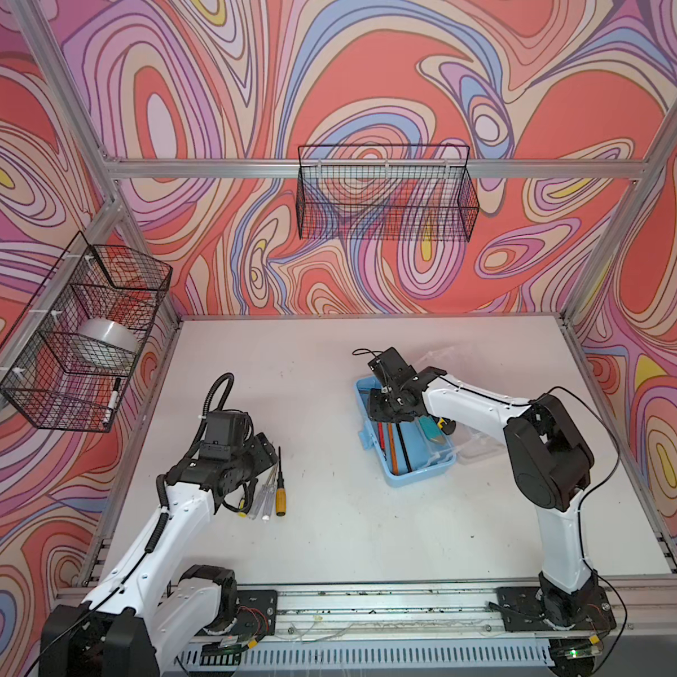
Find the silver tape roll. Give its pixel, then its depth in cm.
(105, 343), 71.2 cm
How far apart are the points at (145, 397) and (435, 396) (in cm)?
81.3
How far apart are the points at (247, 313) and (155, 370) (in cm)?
30.7
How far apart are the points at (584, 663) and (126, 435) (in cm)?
106.5
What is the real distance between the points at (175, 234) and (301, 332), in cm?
43.1
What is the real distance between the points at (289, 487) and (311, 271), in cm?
58.7
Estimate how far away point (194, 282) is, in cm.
118.5
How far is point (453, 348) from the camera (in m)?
1.00
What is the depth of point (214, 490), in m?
0.58
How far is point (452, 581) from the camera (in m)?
0.80
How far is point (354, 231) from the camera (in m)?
1.08
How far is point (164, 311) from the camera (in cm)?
121.6
